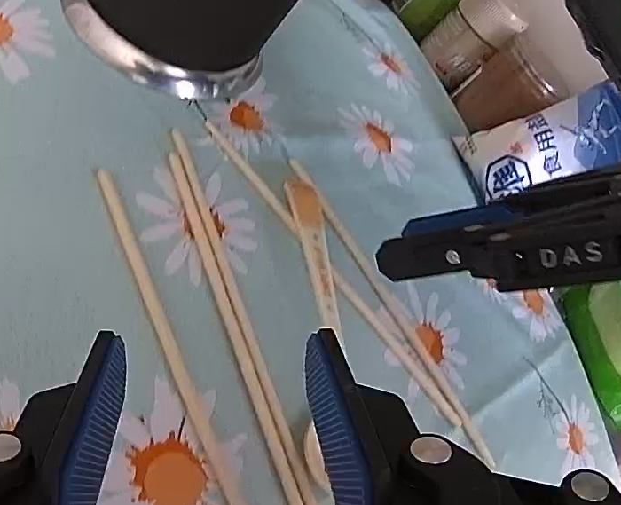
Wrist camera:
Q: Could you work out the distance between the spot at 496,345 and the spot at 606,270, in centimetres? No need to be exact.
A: Around 17 centimetres
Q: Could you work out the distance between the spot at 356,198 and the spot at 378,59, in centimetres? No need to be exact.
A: Around 15 centimetres
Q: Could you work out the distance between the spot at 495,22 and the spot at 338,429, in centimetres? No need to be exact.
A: Around 38 centimetres
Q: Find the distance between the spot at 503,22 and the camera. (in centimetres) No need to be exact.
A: Around 38 centimetres
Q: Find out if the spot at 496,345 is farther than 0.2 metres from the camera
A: Yes
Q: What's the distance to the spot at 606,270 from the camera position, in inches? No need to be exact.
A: Around 6 inches
